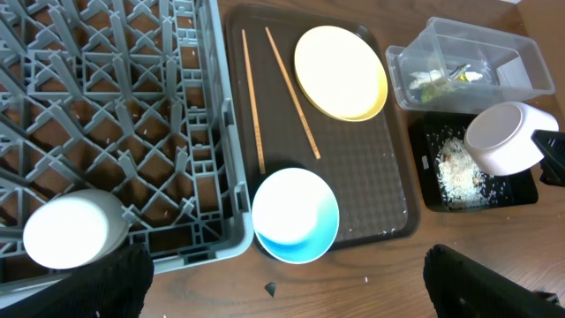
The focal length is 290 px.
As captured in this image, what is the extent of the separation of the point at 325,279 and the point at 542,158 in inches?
13.62

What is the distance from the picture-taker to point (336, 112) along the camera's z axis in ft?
1.588

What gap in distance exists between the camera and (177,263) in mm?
253

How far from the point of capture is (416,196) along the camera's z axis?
493mm

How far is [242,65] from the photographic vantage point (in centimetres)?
44.5

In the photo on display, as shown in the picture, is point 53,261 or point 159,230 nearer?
point 53,261

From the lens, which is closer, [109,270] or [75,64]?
[109,270]

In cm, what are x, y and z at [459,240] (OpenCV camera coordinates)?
(31.8, 14.7, 51.7)

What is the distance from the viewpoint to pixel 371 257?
0.440m

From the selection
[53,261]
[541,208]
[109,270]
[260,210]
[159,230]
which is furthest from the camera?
[541,208]

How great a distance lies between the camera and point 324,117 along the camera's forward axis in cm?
47.7

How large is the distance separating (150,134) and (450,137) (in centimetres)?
54.7

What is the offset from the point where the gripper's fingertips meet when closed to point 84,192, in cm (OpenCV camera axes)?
(-18.5, -0.3, 16.8)

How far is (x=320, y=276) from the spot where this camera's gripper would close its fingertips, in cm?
33.6

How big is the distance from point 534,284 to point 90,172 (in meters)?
0.784

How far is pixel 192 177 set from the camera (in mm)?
361

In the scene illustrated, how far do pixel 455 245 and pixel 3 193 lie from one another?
0.643 metres

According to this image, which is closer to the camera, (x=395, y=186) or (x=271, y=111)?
(x=271, y=111)

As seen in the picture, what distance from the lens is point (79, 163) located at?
12.79 inches

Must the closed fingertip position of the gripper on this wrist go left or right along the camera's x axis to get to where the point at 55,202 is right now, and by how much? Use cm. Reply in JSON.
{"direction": "left", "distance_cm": 18.4}

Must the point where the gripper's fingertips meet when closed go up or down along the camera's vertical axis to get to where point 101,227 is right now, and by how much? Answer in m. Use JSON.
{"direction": "down", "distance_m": 0.023}

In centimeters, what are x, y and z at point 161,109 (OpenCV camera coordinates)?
(-16.1, -6.4, 37.2)

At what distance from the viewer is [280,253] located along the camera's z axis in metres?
0.367

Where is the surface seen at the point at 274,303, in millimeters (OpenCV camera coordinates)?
(-13, 186, 369)

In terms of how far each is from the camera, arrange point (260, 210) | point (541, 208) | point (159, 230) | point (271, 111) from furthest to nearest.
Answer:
point (541, 208) → point (271, 111) → point (260, 210) → point (159, 230)

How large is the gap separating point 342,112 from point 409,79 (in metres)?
0.176

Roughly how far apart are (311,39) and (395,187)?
11.55 inches
